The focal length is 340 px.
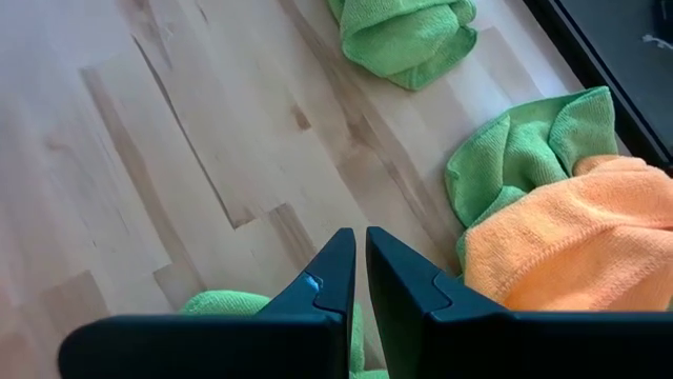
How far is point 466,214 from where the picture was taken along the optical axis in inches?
10.48

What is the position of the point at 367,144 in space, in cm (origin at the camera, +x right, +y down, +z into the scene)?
(2.6, -3.4, 27.4)

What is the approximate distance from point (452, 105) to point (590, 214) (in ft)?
0.45

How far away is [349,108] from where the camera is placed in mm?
278

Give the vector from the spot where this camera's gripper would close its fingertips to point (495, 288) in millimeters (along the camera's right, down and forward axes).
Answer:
(89, 44, 100)

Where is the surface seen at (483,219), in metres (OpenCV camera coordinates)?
(0.110, 0.023, 0.251)

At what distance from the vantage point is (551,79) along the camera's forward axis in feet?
1.09

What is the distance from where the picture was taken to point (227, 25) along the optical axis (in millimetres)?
275

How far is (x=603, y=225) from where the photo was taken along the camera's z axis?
0.21m

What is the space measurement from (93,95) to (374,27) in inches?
8.31

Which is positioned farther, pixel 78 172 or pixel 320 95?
pixel 320 95

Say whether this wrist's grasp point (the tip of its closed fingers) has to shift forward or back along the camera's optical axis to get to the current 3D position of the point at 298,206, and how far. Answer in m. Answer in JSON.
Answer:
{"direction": "forward", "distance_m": 0.140}

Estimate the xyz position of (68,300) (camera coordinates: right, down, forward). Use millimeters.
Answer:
(-162, 69, 206)

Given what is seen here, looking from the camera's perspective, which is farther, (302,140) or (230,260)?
(302,140)

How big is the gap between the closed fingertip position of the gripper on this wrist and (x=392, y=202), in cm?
16.0

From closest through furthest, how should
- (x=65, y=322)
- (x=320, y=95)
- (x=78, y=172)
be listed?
(x=65, y=322) < (x=78, y=172) < (x=320, y=95)

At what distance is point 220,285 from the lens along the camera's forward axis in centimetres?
22.5

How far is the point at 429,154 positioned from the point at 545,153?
0.10 metres

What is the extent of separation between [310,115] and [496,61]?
193 mm

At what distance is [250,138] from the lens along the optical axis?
25.5cm

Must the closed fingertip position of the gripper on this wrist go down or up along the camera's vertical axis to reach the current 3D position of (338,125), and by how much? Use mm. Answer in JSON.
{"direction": "up", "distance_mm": 68}

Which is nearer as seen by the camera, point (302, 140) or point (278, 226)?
point (278, 226)

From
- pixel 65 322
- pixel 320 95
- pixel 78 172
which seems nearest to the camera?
pixel 65 322

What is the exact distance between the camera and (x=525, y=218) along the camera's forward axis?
22.7cm

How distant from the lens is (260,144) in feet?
0.84

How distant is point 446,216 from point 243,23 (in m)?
0.23

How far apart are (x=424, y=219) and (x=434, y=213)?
0.036ft
